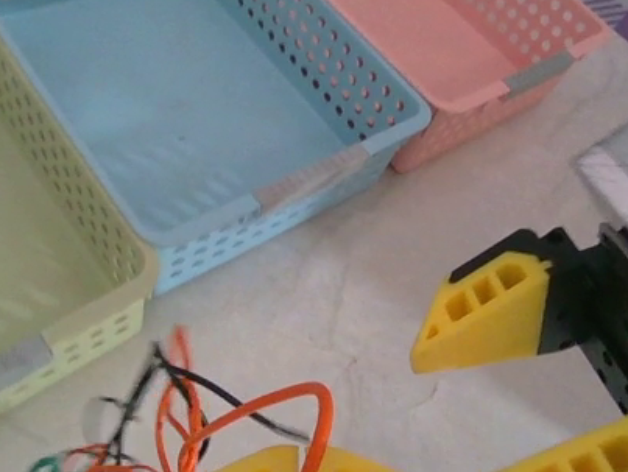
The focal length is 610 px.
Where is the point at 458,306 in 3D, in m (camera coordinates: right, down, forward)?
(0.058, 0.028, 0.248)

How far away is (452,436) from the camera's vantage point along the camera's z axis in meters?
0.372

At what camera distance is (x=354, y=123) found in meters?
0.462

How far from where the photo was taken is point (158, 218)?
15.77 inches

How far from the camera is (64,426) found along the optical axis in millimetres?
324

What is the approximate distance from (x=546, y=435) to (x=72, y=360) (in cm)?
29.0

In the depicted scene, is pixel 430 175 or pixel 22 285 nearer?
pixel 22 285

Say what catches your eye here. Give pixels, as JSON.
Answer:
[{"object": "orange cable", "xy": [309, 455]}]

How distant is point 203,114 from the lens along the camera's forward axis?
0.458 metres

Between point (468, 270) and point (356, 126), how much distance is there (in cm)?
23.2

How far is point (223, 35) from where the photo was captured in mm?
507

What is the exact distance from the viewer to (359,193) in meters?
0.456

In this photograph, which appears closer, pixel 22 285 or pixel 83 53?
pixel 22 285

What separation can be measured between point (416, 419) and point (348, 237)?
0.434 ft

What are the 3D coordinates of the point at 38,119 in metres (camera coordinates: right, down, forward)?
(-0.158, -0.067, 0.346)

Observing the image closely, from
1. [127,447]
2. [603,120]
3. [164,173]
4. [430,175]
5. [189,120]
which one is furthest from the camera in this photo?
[603,120]

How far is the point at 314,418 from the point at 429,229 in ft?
0.555

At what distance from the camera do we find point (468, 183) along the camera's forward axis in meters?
0.487
